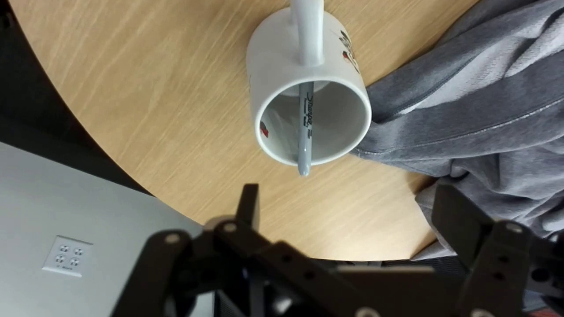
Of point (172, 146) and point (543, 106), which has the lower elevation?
point (172, 146)
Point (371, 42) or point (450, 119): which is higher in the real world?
point (450, 119)
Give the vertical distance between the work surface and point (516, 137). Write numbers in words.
seventy millimetres
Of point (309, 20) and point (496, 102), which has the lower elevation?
point (496, 102)
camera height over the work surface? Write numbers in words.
two hundred eighty-three millimetres
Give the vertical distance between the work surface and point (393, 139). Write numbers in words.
thirty-four millimetres
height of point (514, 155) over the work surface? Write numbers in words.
seventy-one millimetres
